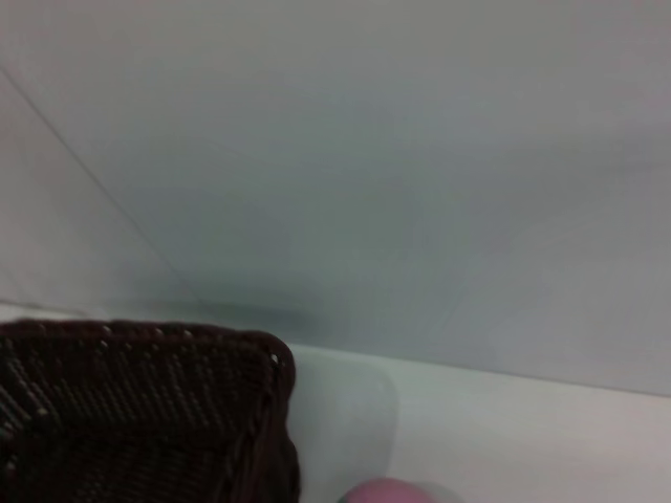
Q: More than 120 mm between the camera and the spot at pixel (391, 25)? Return JSON.
A: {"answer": true}
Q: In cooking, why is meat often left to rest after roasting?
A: Resting helps the meat keep its juices when it is cut.
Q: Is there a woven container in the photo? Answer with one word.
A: Yes
Q: Tell me the distance from the camera to the spot at pixel (498, 357). I need it in mm. Return JSON.
A: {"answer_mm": 384}
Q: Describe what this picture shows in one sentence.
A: A dark brown woven basket sits on a white surface in front of a pale wall, with part of a rounded pink object visible at the bottom edge.
Q: Give me the range from the camera to the basket at (137, 410). I need it in mm. Return JSON.
A: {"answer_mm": 433}
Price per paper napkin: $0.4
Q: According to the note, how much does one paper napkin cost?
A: $0.4 per napkin
Q: What's the spatial distance between the spot at pixel (149, 364) and the basket at (137, 410)? I need it in mm. Return JSON.
A: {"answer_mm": 56}
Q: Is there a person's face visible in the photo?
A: No, there is no face visible in the photo.
